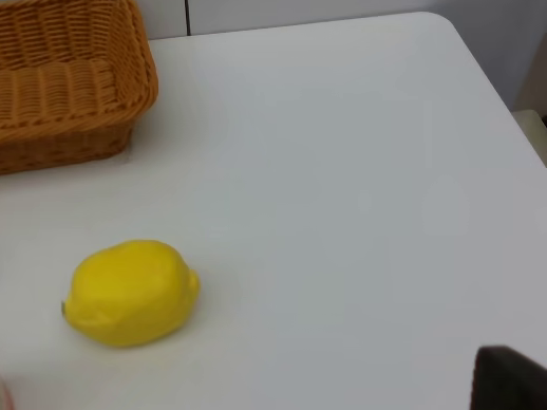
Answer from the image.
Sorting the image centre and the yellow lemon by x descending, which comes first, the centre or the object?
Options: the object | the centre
the centre
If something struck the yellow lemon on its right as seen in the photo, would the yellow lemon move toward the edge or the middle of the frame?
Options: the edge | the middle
the edge
